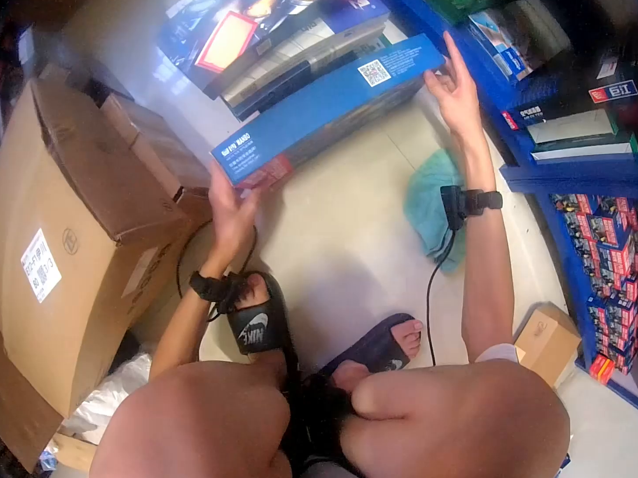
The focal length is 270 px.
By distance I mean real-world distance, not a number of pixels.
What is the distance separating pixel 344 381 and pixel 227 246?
31.6cm

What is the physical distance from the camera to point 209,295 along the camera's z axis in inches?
15.02

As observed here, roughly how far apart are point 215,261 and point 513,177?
627mm

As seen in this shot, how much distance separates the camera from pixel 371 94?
1.036 ft

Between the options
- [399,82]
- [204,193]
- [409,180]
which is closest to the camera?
[399,82]

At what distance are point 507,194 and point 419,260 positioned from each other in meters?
0.28

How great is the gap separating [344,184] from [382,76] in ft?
0.77

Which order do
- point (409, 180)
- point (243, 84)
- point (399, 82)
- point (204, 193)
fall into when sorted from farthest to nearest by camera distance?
point (409, 180), point (204, 193), point (399, 82), point (243, 84)

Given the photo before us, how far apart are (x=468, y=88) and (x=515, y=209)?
38.1cm

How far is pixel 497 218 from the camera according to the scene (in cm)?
30.6

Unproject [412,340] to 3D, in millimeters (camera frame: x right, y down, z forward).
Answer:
(195, 217, 521)

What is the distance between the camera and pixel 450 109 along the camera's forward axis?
0.32 metres

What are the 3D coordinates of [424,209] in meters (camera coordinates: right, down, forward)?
(0.196, -0.057, 0.476)

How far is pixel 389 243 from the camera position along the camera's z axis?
21.11 inches

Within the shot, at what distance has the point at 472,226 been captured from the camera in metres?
0.33

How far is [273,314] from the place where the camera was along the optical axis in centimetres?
51.2

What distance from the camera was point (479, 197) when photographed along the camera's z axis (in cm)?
31.6

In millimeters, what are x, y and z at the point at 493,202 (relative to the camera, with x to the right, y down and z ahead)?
(235, -51, 309)

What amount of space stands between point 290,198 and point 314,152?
99 millimetres

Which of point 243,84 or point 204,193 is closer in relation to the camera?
point 243,84

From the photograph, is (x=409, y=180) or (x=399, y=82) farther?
(x=409, y=180)

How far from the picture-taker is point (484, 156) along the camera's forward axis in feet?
1.01
